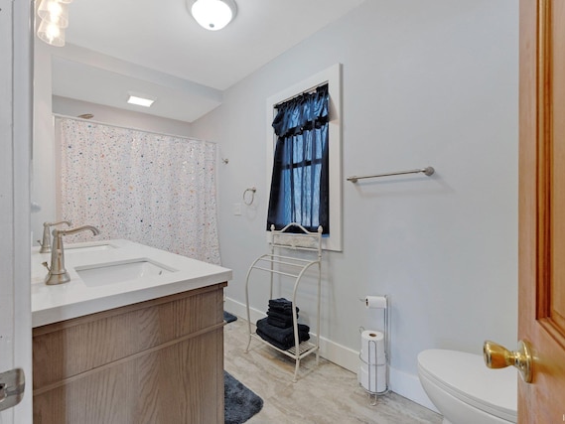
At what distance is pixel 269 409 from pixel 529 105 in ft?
5.55

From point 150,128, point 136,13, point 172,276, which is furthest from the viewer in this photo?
point 150,128

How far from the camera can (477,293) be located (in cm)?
142

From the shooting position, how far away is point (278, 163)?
2341 millimetres

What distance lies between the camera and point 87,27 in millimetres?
1975

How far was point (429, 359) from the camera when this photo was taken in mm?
1266

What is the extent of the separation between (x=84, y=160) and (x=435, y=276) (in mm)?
2717

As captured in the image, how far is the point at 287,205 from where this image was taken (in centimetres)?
232

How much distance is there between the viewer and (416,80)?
1622 mm

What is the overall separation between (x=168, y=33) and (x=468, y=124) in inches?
83.9

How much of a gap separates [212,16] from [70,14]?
1.02 meters

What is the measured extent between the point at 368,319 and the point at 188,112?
9.99ft

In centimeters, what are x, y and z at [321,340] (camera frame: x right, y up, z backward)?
(28, -95, -208)

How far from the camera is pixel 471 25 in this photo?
4.72ft

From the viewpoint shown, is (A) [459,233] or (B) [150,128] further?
(B) [150,128]

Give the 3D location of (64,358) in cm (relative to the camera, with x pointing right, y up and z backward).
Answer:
(-57, -38, -70)

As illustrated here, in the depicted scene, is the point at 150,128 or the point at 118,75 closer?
the point at 118,75

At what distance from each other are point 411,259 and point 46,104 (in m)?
2.76

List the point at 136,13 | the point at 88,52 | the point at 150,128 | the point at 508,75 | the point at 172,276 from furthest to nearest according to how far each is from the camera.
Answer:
the point at 150,128, the point at 88,52, the point at 136,13, the point at 508,75, the point at 172,276

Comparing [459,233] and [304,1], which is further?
[304,1]

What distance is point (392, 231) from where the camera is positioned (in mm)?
1712

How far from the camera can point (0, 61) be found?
1.19ft

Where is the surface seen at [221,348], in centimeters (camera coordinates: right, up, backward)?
(-23, -51, -102)
